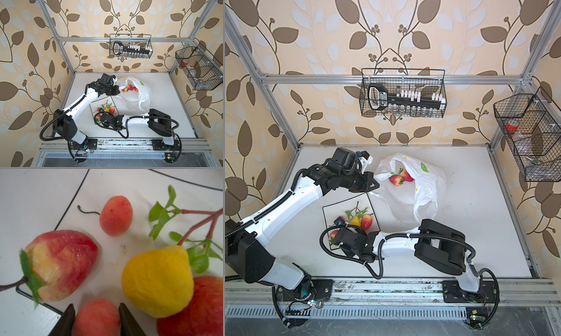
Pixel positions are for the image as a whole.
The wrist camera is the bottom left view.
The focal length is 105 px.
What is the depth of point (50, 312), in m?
0.123
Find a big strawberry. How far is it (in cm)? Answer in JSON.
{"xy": [206, 312], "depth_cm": 7.6}
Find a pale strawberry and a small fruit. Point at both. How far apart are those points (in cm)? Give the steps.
Pale strawberry: pixel (60, 265), depth ~ 7.8 cm
Small fruit: pixel (96, 325), depth ~ 6.8 cm
Offset across the image ~ 4.4 cm
Depth offset = 7.8 - 6.8 = 1.0 cm
Total distance = sqrt(offset across the image**2 + depth offset**2) = sqrt(4.4**2 + 1.0**2) = 4.5 cm
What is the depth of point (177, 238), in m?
0.132
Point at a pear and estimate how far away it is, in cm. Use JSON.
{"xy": [158, 281], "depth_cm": 7.8}
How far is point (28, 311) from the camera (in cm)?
12.3
